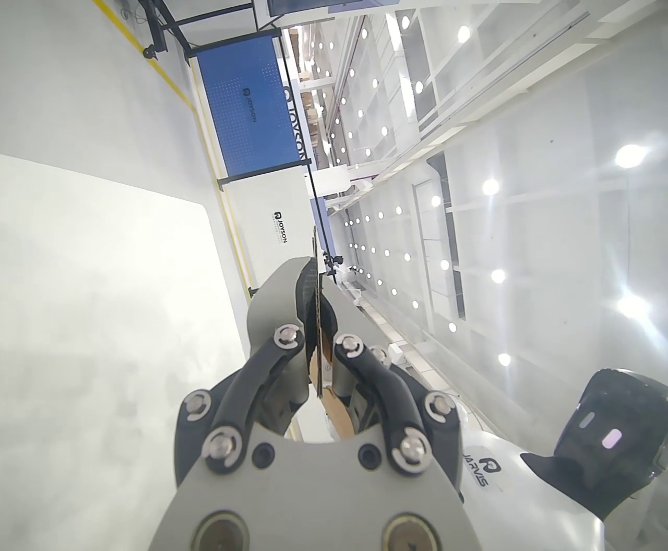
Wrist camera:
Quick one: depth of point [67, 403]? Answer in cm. 23.3 centimeters
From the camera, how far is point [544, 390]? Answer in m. 4.013 meters
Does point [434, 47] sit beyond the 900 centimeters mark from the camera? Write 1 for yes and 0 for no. 0
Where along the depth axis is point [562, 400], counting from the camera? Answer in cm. 372.4 centimeters
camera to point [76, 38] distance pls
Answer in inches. 41.8 inches
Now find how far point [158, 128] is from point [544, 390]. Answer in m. 6.295 meters
